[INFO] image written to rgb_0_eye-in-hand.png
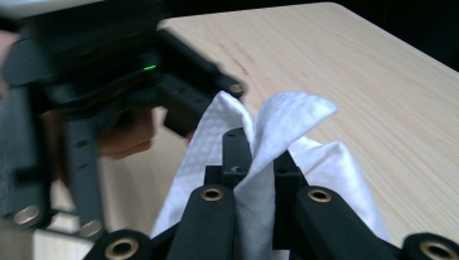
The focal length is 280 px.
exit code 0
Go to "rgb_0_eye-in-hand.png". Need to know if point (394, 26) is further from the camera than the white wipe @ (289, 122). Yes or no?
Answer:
Yes
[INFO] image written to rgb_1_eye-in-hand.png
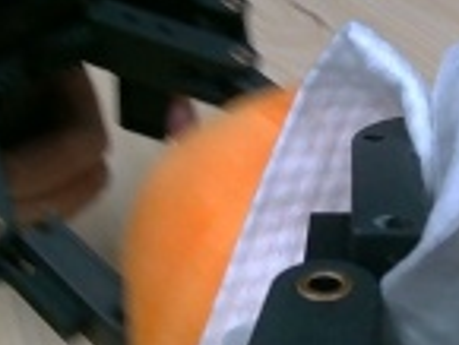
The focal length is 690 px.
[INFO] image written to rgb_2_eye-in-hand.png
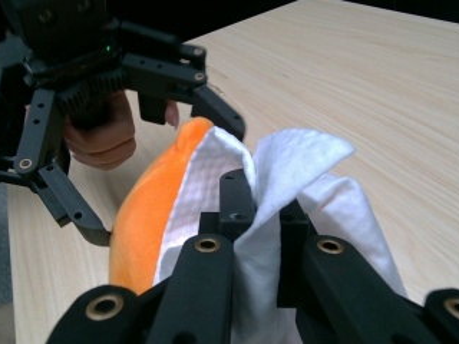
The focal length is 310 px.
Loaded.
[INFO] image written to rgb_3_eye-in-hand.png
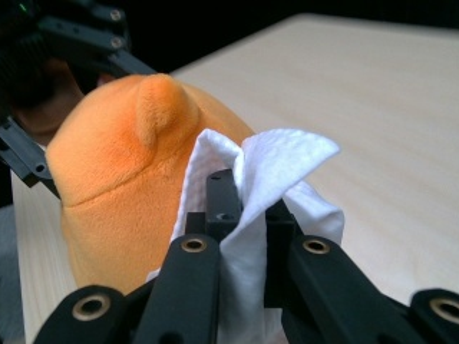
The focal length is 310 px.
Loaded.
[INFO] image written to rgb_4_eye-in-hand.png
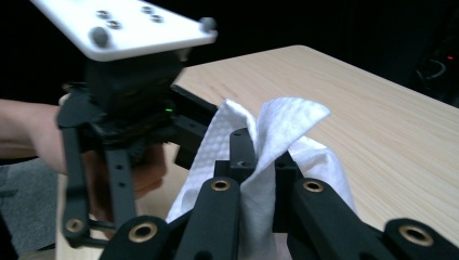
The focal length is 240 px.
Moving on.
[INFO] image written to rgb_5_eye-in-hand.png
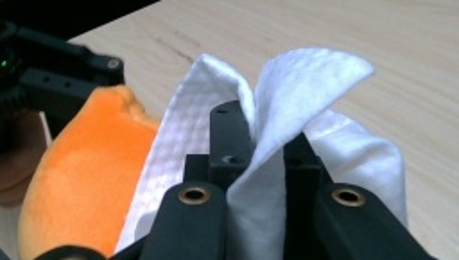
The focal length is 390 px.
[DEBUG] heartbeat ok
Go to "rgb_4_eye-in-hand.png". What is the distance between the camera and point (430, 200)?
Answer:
About 25.4cm.
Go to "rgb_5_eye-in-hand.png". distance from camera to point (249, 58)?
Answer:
I'd estimate 39.5cm.
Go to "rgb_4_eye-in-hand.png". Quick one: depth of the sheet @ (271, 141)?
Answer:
8.1cm or so.
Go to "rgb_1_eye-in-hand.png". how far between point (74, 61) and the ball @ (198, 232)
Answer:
approx 10.3cm
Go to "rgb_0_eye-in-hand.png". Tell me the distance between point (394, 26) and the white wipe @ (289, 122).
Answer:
My estimate is 164.9cm.
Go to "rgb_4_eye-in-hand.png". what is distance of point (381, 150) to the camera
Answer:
Approximately 31.9cm.
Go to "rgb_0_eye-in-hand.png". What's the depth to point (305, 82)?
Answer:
Roughly 38.3cm.
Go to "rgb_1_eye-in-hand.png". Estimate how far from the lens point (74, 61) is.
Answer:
The depth is 20.1cm.
